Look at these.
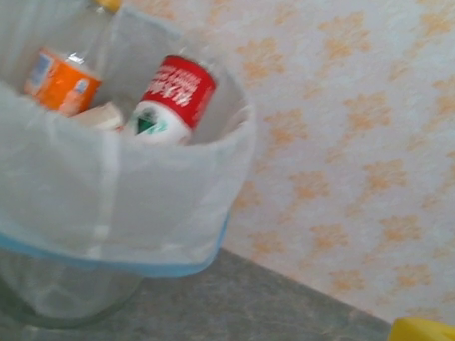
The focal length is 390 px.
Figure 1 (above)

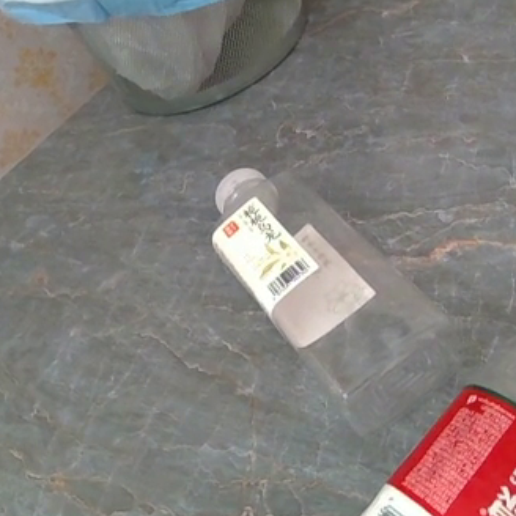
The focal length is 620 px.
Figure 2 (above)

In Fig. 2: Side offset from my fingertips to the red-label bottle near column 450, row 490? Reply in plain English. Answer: The side offset from the fingertips to the red-label bottle near column 450, row 490 works out to 6.7 cm right.
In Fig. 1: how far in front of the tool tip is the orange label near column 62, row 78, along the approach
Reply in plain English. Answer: Along the tool axis, the orange label near column 62, row 78 sits beyond the tool tip by 32.6 cm.
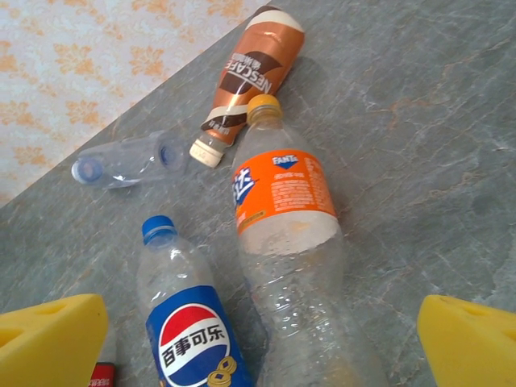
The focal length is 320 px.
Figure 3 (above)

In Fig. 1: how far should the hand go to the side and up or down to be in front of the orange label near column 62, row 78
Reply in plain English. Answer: Getting the TCP in line with the orange label near column 62, row 78 takes 12.9 cm left and 0.3 cm up.
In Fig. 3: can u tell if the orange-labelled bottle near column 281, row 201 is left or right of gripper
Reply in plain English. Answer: With the gripper as reference, the orange-labelled bottle near column 281, row 201 sits to the right.
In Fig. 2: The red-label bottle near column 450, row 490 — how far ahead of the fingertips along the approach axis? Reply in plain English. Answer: The red-label bottle near column 450, row 490 lies ahead of the gripper tips, along the gripper axis, by 8.6 cm.
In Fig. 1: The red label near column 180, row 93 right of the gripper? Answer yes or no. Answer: No.
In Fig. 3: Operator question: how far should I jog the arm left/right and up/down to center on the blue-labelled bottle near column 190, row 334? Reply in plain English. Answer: Pointing the fingers straight at the blue-labelled bottle near column 190, row 334 calls for a shift of 4.7 cm left and 10.5 cm down.
